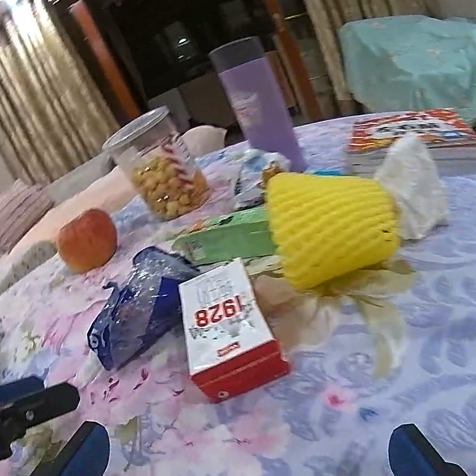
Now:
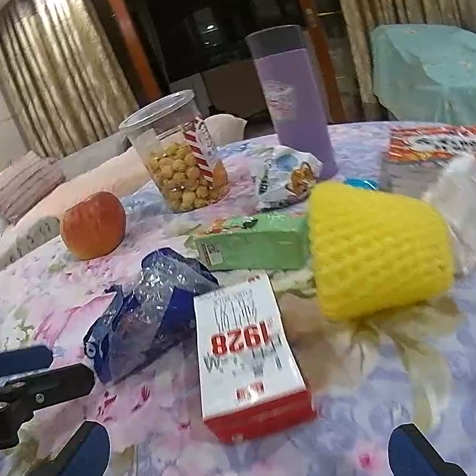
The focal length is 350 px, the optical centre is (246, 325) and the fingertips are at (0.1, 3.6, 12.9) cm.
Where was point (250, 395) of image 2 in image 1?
[228, 351]
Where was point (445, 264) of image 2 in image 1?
[389, 228]
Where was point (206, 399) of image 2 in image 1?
[192, 359]
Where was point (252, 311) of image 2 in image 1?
[228, 288]
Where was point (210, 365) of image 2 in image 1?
[195, 334]
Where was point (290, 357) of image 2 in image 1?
[262, 320]
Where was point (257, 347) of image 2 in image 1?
[233, 315]
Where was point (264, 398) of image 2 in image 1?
[240, 352]
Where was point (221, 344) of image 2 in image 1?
[203, 317]
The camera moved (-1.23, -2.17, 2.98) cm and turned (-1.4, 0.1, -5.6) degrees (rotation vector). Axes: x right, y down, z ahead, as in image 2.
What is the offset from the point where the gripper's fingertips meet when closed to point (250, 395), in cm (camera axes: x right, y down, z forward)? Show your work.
Match in image 1: (228, 351)
Lens distortion: small
With the camera's turn undone = (228, 351) rotated by (1.4, -0.1, 5.6) degrees = (225, 341)
Disparity in y = 341 - 395 = -54 px
Pixels from centre = 341 - 325 = 16 px
Depth = (focal length × move down - pixels from centre × move ahead) / disparity = (350 × (-2.17) - 16 × 2.98) / (-54) = (-759.5 - 47.68) / (-54) = -807.18 / (-54) = 14.9 cm
Right of the camera = (x - centre x) × depth / focal length = (250 - 246) × 14.9 / 350 = 0.2 cm
Down from the camera = (y - centre y) × depth / focal length = (395 - 325) × 14.9 / 350 = 3.0 cm
Offset = (right, down, depth) - fingertips = (0.2, 3.0, 14.9) - (0.1, 3.6, 12.9) = (0.1, -0.6, 2.0) cm
If I closed now, would that point be between the fingertips? no
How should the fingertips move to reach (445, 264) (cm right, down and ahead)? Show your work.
Match in image 1: (389, 228)
Lens distortion: too large to triangulate
Depth ≈ 15.3 cm
Right of the camera ≈ 10.0 cm
Down from the camera ≈ -3.1 cm
Offset = (right, down, depth) - fingertips = (10.0, -3.1, 15.3) - (0.1, 3.6, 12.9) = (9.9, -6.7, 2.4) cm
If I closed now, would that point be between the fingertips? no
